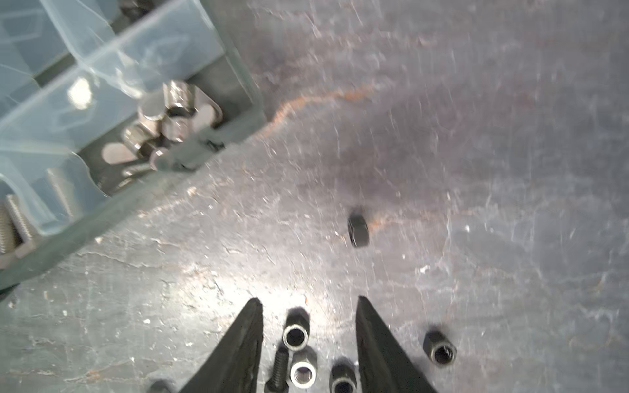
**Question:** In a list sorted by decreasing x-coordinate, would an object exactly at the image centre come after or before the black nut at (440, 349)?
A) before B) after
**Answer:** B

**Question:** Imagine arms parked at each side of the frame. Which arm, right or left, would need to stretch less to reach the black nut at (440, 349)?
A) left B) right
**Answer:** B

